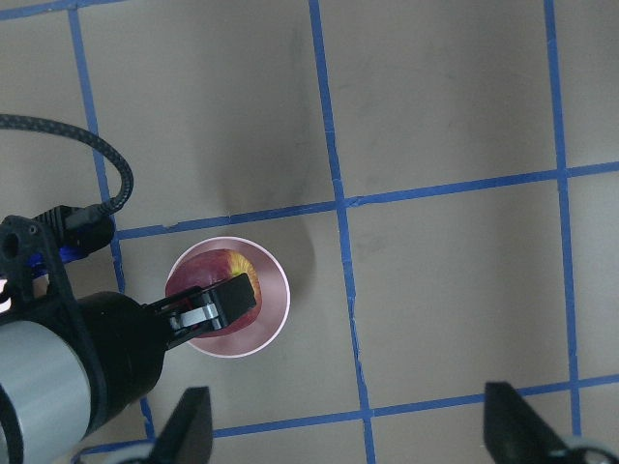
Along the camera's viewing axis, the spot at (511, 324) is 49.0 cm out.
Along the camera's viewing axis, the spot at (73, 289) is 47.9 cm out.
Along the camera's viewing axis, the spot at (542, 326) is 49.0 cm out.
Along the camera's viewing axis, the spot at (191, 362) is 49.1 cm out.
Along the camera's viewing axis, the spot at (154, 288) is 48.0 cm out.
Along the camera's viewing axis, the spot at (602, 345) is 49.5 cm out.
